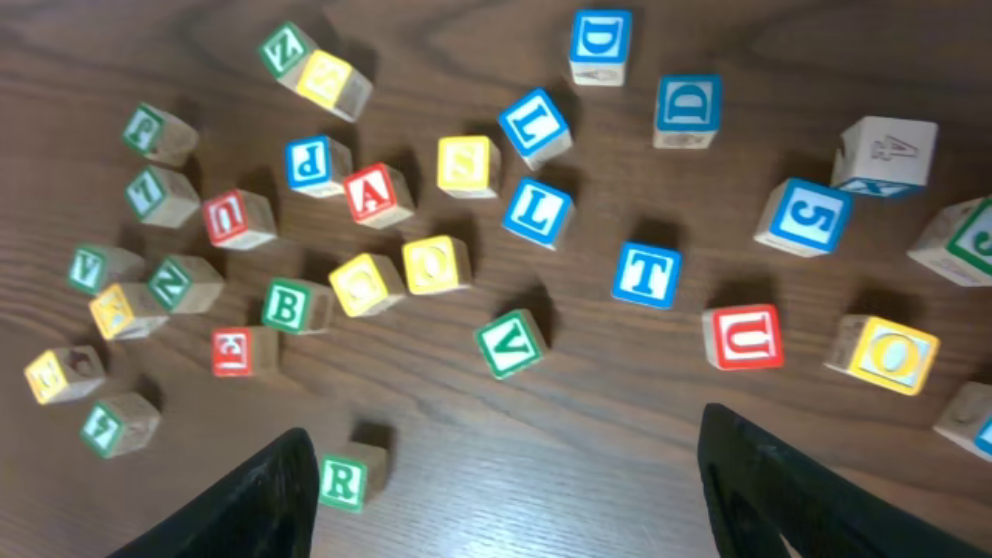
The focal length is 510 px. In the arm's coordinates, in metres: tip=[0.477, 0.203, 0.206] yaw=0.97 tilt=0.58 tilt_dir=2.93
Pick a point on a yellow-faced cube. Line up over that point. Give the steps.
Yellow-faced cube: at (884, 351)
Spot straight below the gripper: (578, 373)
Offset right in the picture ~ 0.145 m
Offset up in the picture ~ 0.017 m
Picture right, in the arm's axes = (cos(yaw), sin(yaw)) = (cos(0.97), sin(0.97)) = (0.565, 0.825)
Picture up, in the arm's axes = (-sin(yaw), cos(yaw)) = (-0.825, 0.565)
Move = offset right * picture right + offset up * picture up = 0.145 * (0.565, 0.825) + 0.017 * (-0.825, 0.565) = (0.068, 0.129) m
New position = tip + move = (0.477, 0.203) + (0.068, 0.129) = (0.545, 0.332) m
Distance to move = sqrt(0.068**2 + 0.129**2) = 0.146 m
Already lined up (within 0.02 m)? 0.146 >= 0.02, so no
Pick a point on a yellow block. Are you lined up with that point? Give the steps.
Yellow block: at (329, 70)
Spot straight below the gripper: (578, 373)
Offset right in the picture ~ -0.150 m
Offset up in the picture ~ 0.187 m
Picture right, in the arm's axes = (cos(yaw), sin(yaw)) = (cos(0.97), sin(0.97)) = (0.565, 0.825)
Picture up, in the arm's axes = (-sin(yaw), cos(yaw)) = (-0.825, 0.565)
Move = offset right * picture right + offset up * picture up = -0.150 * (0.565, 0.825) + 0.187 * (-0.825, 0.565) = (-0.239, -0.018) m
New position = tip + move = (0.477, 0.203) + (-0.239, -0.018) = (0.238, 0.185) m
Distance to move = sqrt((-0.239)**2 + (-0.018)**2) = 0.240 m
Lined up (within 0.02 m)? 0.240 >= 0.02, so no
